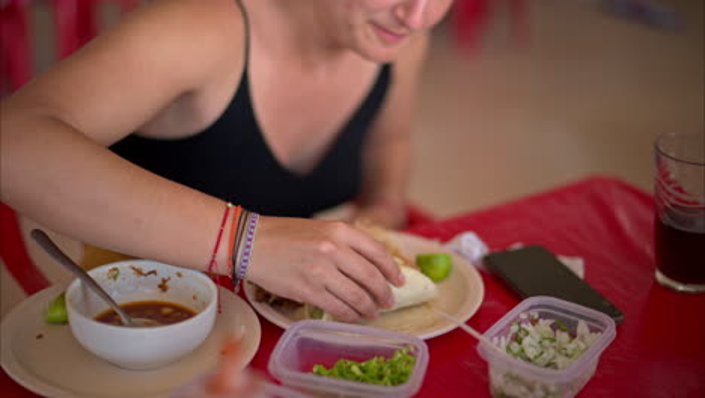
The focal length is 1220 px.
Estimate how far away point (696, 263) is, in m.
1.227
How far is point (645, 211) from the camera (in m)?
1.428
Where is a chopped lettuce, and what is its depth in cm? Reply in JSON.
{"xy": [372, 370], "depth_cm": 102.2}
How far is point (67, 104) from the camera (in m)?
1.127
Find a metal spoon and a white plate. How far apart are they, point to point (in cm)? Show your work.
Metal spoon: pixel (86, 279), depth ≈ 106.7 cm
White plate: pixel (413, 317), depth ≈ 118.0 cm
Difference in the image plane ≈ 29.5 cm
Depth difference = 118.0 − 106.7 = 11.3 cm
Straight-line distance = √(difference in the image plane² + depth difference²) = √(29.5² + 11.3²) = 31.6 cm
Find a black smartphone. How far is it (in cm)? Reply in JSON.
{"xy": [546, 278], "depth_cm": 124.2}
